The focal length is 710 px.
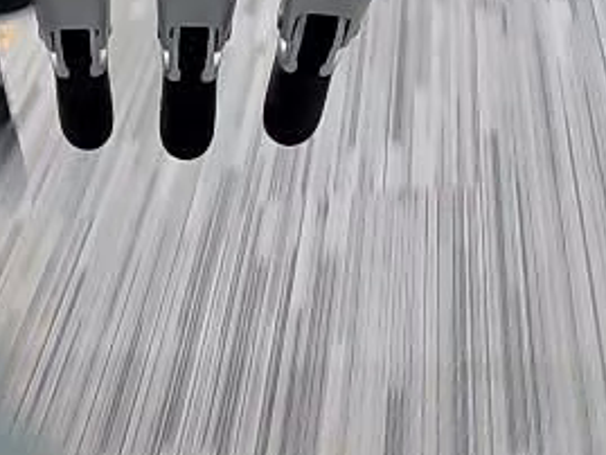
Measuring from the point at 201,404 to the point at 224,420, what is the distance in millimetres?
41

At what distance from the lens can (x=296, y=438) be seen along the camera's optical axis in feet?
2.808

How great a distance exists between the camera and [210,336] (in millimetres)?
985

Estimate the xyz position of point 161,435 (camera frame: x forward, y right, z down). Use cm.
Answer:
(87.5, -17.6, 26.5)

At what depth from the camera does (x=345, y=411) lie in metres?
0.874

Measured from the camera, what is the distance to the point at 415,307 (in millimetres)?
978

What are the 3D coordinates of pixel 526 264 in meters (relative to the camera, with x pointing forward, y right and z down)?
(1.005, 0.276, 0.053)

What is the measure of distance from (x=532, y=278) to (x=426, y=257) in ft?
0.426

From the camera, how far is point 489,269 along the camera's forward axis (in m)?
1.008

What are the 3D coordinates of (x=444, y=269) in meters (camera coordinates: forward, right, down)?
(1.019, 0.183, 0.059)

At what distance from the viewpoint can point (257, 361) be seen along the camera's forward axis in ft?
3.099

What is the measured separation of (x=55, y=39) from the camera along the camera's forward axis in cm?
15.3

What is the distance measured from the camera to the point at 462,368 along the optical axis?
902 mm

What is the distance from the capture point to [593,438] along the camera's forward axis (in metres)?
0.825

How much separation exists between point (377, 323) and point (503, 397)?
0.583ft

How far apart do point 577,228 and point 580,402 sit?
0.264m
